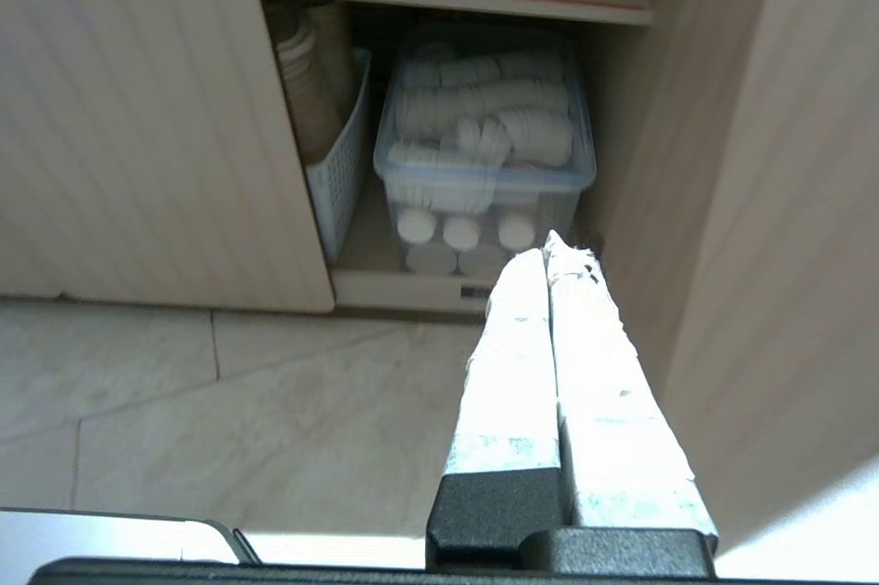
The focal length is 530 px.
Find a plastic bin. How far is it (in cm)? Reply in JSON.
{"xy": [484, 154], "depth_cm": 78.2}
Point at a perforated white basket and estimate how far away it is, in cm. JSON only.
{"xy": [338, 172], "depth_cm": 79.7}
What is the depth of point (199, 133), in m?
0.598
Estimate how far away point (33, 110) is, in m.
0.574
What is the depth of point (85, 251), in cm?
74.9
